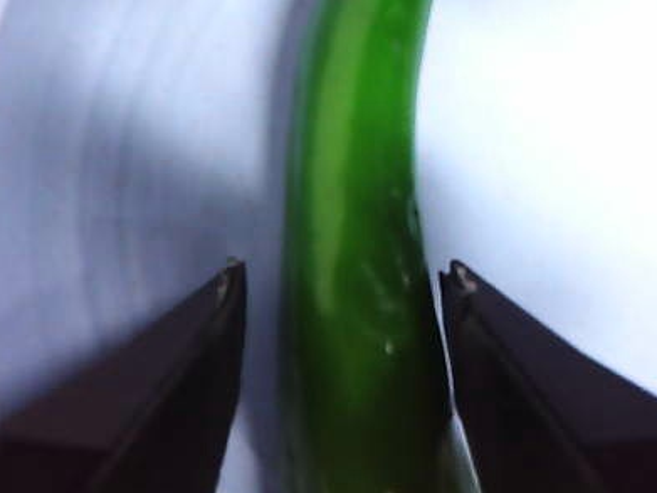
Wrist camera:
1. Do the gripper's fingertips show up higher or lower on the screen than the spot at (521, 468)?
In the photo, the gripper's fingertips appear higher than the spot at (521, 468).
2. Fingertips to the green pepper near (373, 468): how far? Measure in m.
Roughly 0.029 m.
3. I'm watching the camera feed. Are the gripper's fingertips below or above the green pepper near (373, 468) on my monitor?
In the image, the gripper's fingertips are above the green pepper near (373, 468).
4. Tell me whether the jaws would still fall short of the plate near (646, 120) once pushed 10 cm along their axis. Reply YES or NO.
NO.
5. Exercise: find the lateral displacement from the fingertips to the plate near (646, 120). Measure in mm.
About 71 mm right, I think.
